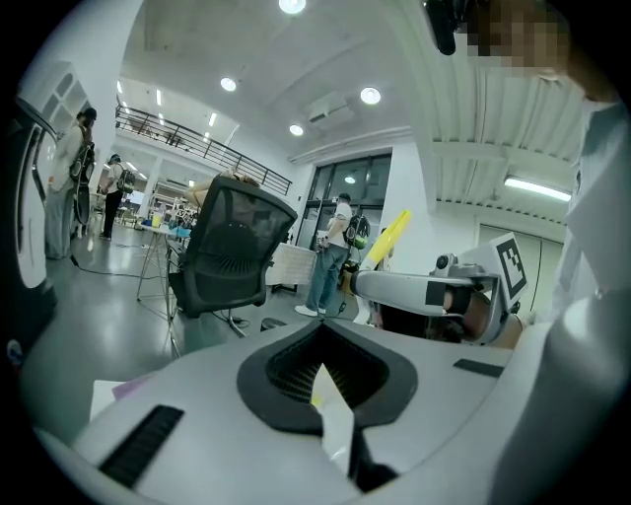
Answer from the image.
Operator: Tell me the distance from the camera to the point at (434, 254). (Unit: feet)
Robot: 9 feet
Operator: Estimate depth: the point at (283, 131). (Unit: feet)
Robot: 15 feet
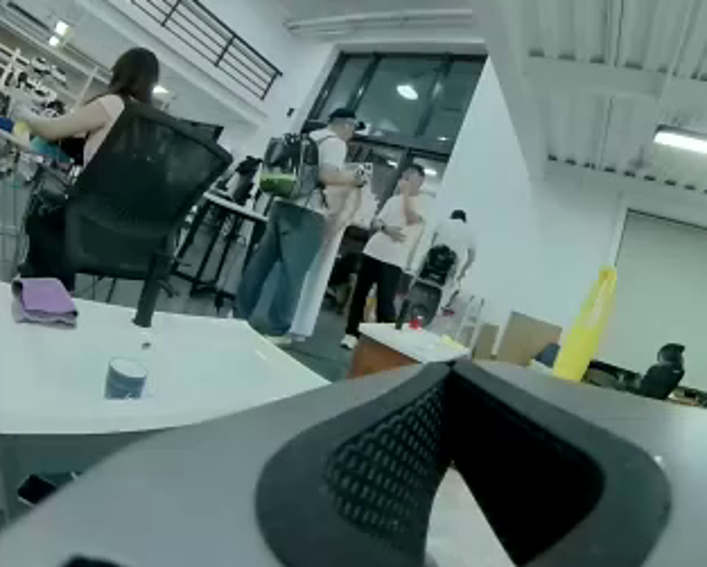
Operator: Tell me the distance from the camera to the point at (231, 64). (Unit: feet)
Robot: 17 feet
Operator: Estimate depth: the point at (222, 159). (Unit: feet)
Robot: 4 feet
